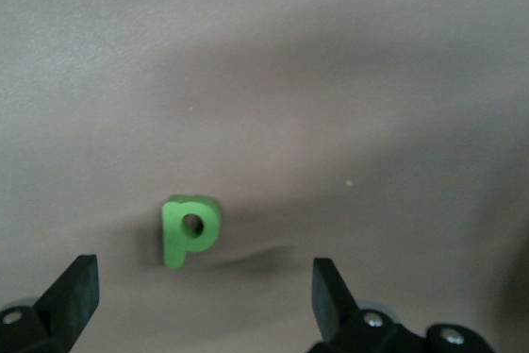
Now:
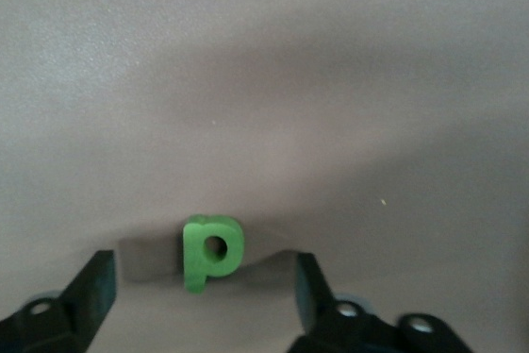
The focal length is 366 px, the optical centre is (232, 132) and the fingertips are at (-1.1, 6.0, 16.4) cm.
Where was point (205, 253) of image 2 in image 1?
[184, 231]
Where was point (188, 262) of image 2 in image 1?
[167, 240]
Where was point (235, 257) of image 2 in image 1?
[211, 233]
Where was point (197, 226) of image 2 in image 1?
[175, 204]
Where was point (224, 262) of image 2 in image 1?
[201, 239]
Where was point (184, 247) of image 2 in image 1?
[163, 225]
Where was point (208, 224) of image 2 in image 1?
[186, 202]
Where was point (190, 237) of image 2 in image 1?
[169, 215]
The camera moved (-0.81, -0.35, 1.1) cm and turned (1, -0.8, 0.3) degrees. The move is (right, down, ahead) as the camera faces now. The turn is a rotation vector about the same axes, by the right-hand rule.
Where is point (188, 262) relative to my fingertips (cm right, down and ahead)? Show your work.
Match in image 1: (167, 240)
Lens distortion: small
Without the rotation = (167, 240) rotated by (-1, 0.8, -0.3) degrees = (173, 247)
Parallax in x = 173 − 188 = -15 px
Pixels from centre = 173 − 232 = -59 px
Depth = (focal length × move right − pixels from centre × move ahead) ÷ parallax = (366 × (-0.81) − (-59) × 1.1) ÷ (-15) = (-296.46 − (-64.9)) ÷ (-15) = -231.56 ÷ (-15) = 15.4 cm
Right of the camera = (x − centre x) × depth ÷ focal length = (188 − 232) × 15.4 ÷ 366 = -1.9 cm
Down from the camera = (y − centre y) × depth ÷ focal length = (262 − 132) × 15.4 ÷ 366 = 5.5 cm
From the fingertips = (right, down, depth) − fingertips = (-1.9, 5.5, 15.4) − (-1.1, 6.0, 16.4) = (-0.8, -0.5, -1.0) cm
Between the fingers? yes
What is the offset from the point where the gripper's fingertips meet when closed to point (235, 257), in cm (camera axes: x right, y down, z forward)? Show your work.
Match in image 1: (211, 233)
Lens distortion: small
Without the rotation = (211, 233) rotated by (-1, 0.8, -0.3) degrees = (217, 240)
Parallax in x = 217 − 235 = -18 px
Pixels from centre = 217 − 232 = -15 px
Depth = (focal length × move right − pixels from centre × move ahead) ÷ parallax = (366 × (-0.81) − (-15) × 1.1) ÷ (-18) = (-296.46 − (-16.5)) ÷ (-18) = -279.96 ÷ (-18) = 15.6 cm
Right of the camera = (x − centre x) × depth ÷ focal length = (235 − 232) × 15.6 ÷ 366 = 0.1 cm
Down from the camera = (y − centre y) × depth ÷ focal length = (257 − 132) × 15.6 ÷ 366 = 5.3 cm
From the fingertips = (right, down, depth) − fingertips = (0.1, 5.3, 15.6) − (-1.1, 6.0, 16.4) = (1.2, -0.7, -0.8) cm
Between the fingers? yes
